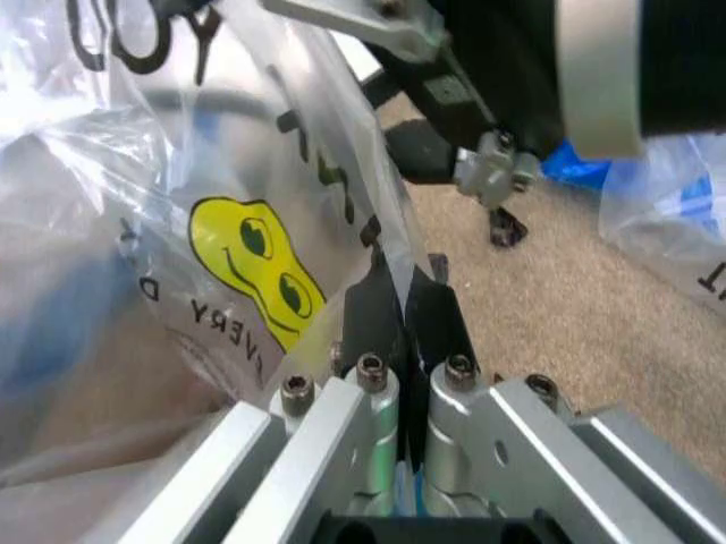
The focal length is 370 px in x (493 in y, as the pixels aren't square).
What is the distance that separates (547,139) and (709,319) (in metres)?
0.435

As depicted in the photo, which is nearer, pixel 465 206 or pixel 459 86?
pixel 459 86

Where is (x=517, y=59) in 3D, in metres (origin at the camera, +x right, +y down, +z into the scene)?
(0.036, -0.037, 0.084)

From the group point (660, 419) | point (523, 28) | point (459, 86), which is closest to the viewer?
point (523, 28)

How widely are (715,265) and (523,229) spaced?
0.192 metres

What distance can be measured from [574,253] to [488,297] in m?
0.126

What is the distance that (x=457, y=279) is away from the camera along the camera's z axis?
449 millimetres

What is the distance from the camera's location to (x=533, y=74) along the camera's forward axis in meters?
0.085

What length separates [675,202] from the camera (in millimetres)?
408

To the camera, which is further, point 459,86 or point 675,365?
point 675,365

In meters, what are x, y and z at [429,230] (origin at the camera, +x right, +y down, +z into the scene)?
(0.093, -0.043, 0.497)

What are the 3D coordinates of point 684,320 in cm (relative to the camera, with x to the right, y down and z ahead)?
(35.5, 3.8, 39.8)

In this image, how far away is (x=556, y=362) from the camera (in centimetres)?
38.4

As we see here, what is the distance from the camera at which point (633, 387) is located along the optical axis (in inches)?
14.36

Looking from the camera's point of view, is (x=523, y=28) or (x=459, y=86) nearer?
(x=523, y=28)

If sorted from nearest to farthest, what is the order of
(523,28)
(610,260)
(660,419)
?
(523,28) < (660,419) < (610,260)

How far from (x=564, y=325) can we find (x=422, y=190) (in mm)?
229

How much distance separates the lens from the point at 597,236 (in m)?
0.467

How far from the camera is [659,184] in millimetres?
415

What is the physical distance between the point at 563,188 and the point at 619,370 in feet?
0.701

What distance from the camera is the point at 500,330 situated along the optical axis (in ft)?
1.339

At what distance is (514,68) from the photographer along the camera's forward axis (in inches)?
3.40

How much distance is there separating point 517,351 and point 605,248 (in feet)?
0.571
